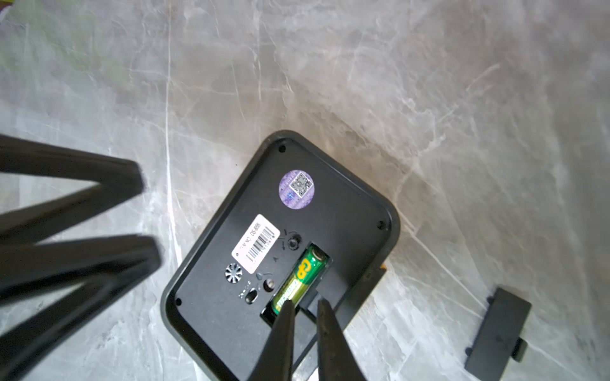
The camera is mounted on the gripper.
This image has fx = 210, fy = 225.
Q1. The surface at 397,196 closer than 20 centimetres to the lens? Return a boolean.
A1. true

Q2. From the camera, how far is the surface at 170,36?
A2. 21.1 centimetres

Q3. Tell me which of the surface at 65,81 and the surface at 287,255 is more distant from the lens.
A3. the surface at 65,81

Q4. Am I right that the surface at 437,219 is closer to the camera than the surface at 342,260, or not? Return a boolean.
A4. false

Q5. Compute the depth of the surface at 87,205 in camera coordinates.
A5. 8.7 centimetres

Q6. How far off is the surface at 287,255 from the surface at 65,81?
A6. 30.8 centimetres

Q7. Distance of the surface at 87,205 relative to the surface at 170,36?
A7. 19.7 centimetres

